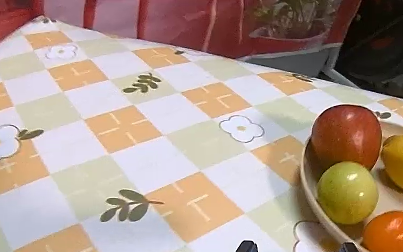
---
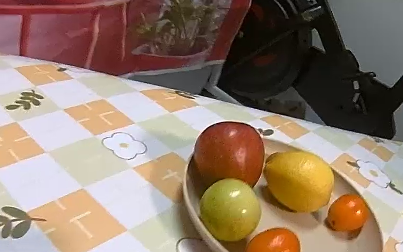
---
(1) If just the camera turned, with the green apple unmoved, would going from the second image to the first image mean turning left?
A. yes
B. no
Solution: A
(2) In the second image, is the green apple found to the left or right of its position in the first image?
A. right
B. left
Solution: B
